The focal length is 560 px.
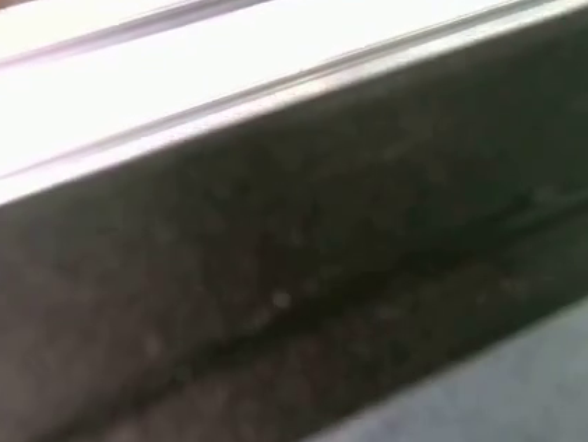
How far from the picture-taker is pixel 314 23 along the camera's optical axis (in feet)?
0.733

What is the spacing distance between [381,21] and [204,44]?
0.072 meters

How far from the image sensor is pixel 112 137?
0.201 metres

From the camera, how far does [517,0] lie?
0.788ft

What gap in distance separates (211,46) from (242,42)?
1.2cm

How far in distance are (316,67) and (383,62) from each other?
2.7cm

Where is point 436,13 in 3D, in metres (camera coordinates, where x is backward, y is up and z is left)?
(-0.232, 0.086, -0.059)

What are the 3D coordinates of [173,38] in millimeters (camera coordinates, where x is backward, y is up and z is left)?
(-214, 68, 45)

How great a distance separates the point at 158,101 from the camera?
20.7cm

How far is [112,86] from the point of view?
0.675 ft

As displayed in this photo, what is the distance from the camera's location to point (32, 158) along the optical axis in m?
0.195

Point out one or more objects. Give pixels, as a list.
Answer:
- case (292, 290)

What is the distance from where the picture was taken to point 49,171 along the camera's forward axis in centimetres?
19.5

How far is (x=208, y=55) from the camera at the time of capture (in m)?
0.214
